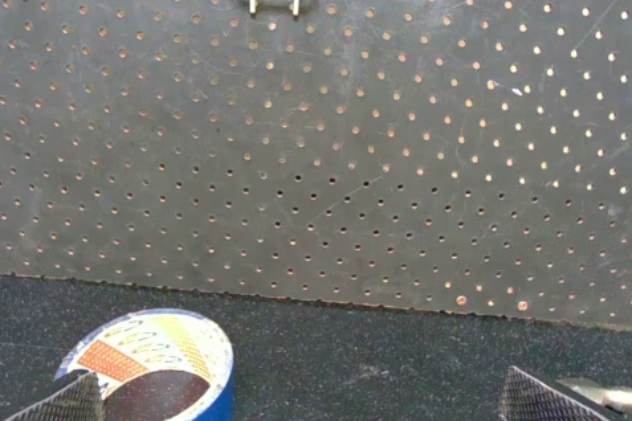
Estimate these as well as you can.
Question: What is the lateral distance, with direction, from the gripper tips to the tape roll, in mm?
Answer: left by 95

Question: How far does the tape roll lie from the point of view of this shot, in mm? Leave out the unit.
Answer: 280

